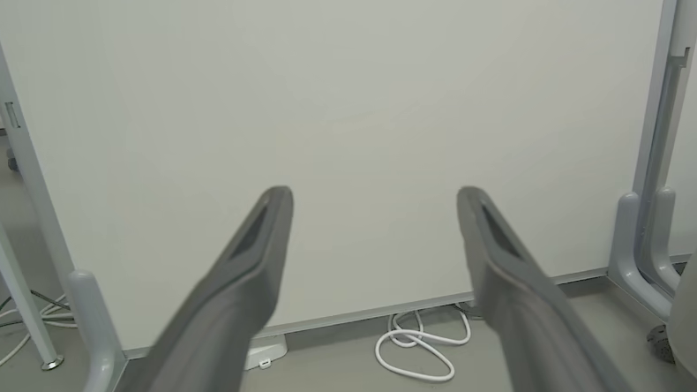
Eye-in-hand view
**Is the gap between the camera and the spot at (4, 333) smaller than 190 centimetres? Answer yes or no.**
Yes.

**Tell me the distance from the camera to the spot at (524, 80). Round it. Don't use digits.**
Sixty-six centimetres.

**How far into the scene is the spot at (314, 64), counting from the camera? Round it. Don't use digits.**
Sixty-two centimetres.

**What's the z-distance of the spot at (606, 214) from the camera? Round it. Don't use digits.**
Seventy-nine centimetres.

